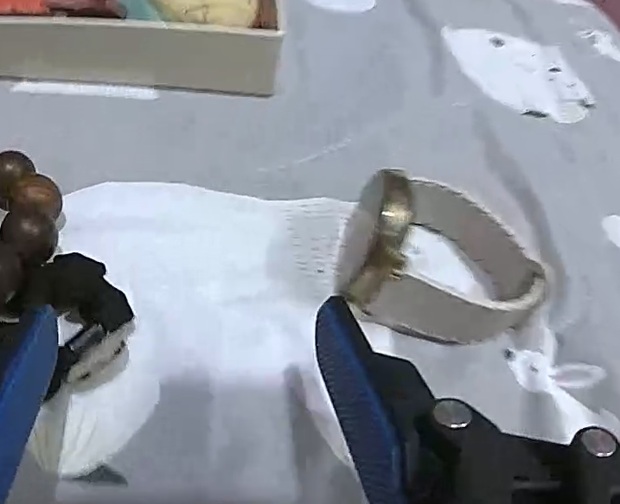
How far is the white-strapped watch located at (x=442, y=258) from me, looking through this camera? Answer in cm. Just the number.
20.0
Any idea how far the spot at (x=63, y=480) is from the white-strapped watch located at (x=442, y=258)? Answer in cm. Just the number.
14.9
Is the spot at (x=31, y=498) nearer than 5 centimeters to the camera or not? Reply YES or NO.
NO.
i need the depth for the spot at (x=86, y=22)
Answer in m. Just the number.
0.202
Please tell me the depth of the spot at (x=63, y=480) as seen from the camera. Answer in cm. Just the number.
12.3
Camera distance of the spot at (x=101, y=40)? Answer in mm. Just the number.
209
